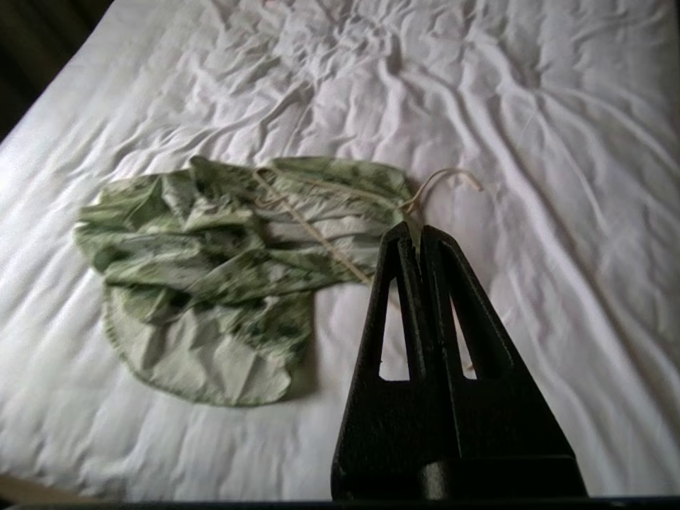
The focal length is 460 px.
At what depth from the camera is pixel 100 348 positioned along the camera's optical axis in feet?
2.029

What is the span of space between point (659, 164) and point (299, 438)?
23.66 inches

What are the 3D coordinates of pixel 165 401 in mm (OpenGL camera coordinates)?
(-209, -178, -565)

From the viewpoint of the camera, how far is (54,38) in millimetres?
1656

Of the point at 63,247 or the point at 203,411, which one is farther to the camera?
the point at 63,247

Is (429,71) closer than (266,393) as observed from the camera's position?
No

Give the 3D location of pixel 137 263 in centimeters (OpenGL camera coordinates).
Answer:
(-26.9, -1.2, -63.1)

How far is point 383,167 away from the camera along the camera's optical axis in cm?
64.7

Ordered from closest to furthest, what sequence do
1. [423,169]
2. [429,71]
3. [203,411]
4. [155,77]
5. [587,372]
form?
[587,372] < [203,411] < [423,169] < [429,71] < [155,77]

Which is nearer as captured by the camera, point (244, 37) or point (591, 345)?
point (591, 345)

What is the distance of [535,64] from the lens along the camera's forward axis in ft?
2.380

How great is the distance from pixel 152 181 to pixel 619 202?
2.217ft

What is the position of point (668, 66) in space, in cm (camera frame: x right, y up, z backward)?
(54.4, 31.4, -69.5)

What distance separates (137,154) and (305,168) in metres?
0.324

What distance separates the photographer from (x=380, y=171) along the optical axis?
0.645 m

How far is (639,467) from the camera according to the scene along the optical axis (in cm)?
42.0

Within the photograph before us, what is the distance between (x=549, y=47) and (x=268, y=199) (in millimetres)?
542

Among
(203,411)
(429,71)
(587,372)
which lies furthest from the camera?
(429,71)

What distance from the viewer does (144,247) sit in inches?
25.01

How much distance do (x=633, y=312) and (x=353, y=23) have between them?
0.725 metres

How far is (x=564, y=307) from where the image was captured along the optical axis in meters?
0.516

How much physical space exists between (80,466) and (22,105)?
1.690 m

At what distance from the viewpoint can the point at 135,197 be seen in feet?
2.276
